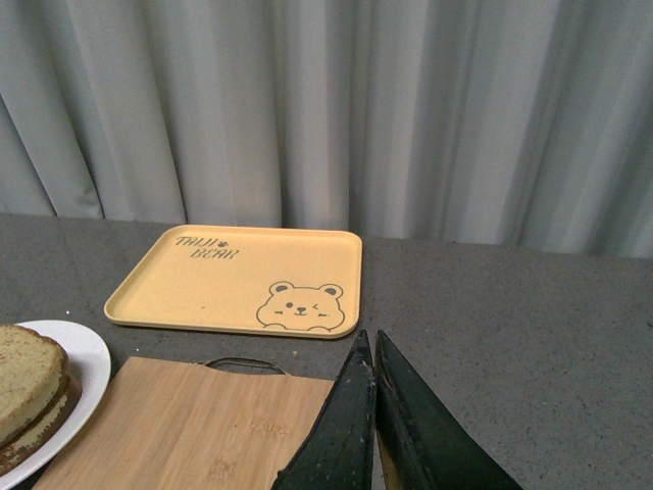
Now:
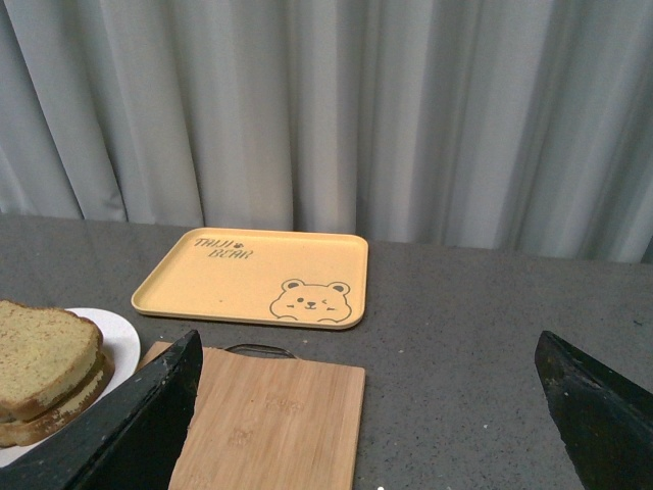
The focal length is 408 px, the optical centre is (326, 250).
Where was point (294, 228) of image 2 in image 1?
[283, 223]
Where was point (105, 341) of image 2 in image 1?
[71, 359]
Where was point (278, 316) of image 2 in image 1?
[265, 325]
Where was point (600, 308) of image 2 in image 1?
[611, 310]
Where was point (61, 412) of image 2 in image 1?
[16, 448]
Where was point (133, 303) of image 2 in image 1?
[106, 312]
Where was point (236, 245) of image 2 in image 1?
[220, 244]
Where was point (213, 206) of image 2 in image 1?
[196, 202]
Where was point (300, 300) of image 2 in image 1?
[289, 305]
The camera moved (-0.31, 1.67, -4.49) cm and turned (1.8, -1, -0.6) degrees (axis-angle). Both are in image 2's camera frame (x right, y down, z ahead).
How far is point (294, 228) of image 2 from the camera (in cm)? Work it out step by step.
Same point in image 1: (283, 223)
Lens distortion: small
Corrected for the turn = (283, 223) rotated by (-1.8, 1, 0.6) degrees = (290, 235)
Shift in y = 235 − 228 = 7 px, too small to triangulate
Estimated depth ≈ 74.9 cm
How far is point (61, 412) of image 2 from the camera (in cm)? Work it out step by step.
Same point in image 1: (16, 448)
Lens distortion: small
Corrected for the turn = (16, 448) rotated by (-1.8, 1, 0.6) degrees = (20, 458)
Shift in y = 458 − 412 = 46 px
Pixels from centre = 458 − 250 = 208 px
Depth = (focal length × move down − pixels from centre × move ahead) ÷ shift = (408 × 1.67 − 208 × (-4.49)) ÷ 46 = (681.36 − (-933.92)) ÷ 46 = 1615.28 ÷ 46 = 35.1 cm
